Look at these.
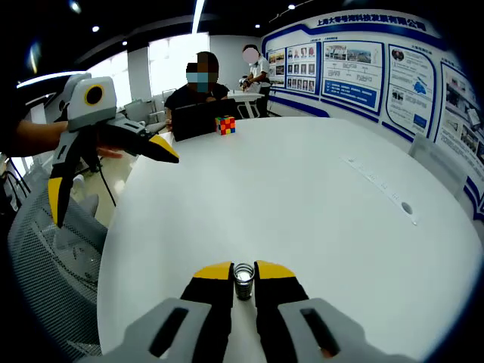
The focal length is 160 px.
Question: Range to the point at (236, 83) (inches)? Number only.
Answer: 152.7

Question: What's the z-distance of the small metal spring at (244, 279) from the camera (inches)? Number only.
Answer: 4.2

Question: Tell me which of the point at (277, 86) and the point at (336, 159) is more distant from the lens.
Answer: point at (277, 86)

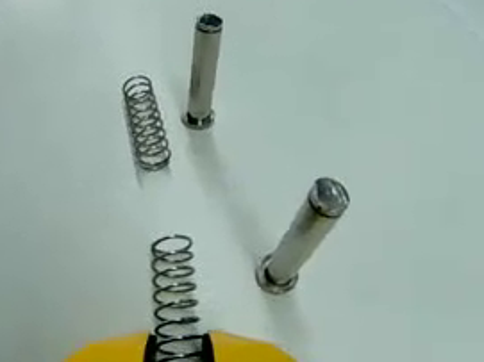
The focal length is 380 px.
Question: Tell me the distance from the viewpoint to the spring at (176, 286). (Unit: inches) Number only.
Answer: 5.4

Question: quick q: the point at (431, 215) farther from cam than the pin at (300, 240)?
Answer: Yes

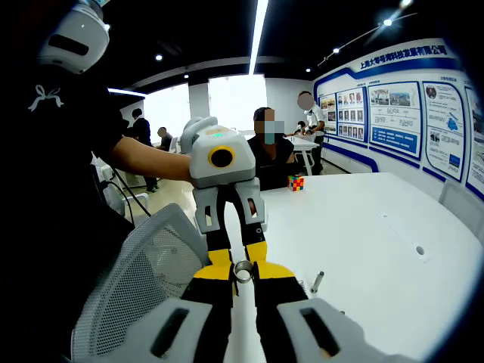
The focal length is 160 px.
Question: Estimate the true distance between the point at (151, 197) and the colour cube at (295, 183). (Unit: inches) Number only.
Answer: 114.3

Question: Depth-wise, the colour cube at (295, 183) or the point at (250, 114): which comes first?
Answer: colour cube at (295, 183)

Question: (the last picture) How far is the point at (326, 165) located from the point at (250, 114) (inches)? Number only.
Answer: 102.6

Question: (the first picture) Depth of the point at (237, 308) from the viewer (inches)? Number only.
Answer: 5.1

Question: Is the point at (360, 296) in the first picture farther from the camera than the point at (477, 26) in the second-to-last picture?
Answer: No

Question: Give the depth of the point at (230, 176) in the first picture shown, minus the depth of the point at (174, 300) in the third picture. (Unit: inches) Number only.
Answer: 10.6

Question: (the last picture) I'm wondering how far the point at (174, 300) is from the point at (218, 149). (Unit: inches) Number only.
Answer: 5.3

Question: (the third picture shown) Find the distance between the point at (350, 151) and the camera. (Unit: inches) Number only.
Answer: 111.2

